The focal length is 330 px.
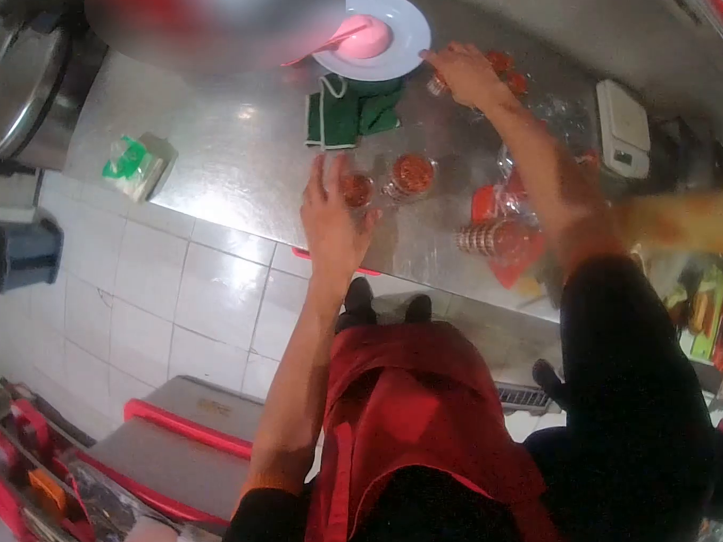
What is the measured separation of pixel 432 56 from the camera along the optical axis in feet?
1.463

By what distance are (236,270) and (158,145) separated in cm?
95.8

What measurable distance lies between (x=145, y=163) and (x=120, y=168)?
52 mm

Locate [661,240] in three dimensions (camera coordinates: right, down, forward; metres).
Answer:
(0.696, -0.062, 0.522)

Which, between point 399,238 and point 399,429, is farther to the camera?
point 399,238

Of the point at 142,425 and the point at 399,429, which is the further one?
the point at 142,425

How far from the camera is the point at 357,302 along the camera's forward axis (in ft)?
4.546

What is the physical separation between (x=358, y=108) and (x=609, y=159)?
0.551 metres

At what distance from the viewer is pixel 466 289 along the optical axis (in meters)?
0.564

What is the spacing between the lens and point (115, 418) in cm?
131.5

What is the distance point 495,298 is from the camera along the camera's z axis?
0.564 metres

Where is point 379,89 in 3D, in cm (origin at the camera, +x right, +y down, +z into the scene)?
(2.8, -30.4, 49.1)

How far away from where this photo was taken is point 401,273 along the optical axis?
554 mm

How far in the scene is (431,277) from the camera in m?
0.559

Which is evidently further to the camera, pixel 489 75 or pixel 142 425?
pixel 142 425

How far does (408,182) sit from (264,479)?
0.388m

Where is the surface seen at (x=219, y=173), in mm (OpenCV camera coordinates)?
(-251, -169, 521)

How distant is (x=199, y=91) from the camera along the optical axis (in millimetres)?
520

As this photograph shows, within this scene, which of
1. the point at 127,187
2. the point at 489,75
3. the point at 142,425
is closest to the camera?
the point at 489,75

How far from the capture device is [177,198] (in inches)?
19.97

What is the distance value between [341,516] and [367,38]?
0.672 metres

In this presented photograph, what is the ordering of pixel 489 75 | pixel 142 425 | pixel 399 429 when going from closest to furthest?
1. pixel 399 429
2. pixel 489 75
3. pixel 142 425

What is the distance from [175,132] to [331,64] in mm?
317
